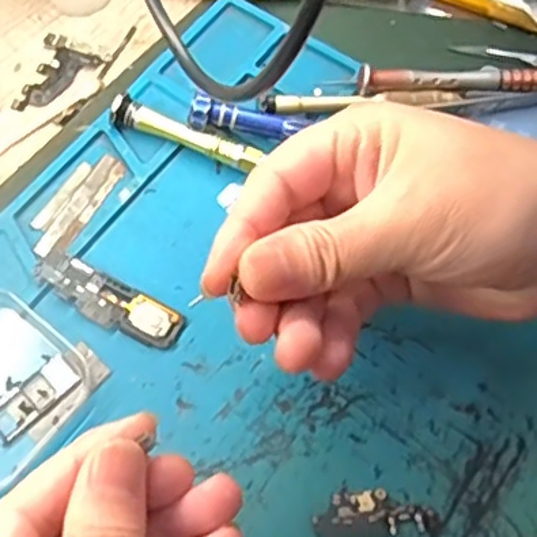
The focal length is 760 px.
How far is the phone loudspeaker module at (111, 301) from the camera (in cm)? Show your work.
Edges: (36, 265), (177, 338)
Physical size ≈ 6.6 cm
Size in the image = √((177 − 36)² + (338 − 265)²) = 159 px
Depth = focal length × physical size / size in the image = 760 × 6.6 / 159 = 31.5 cm
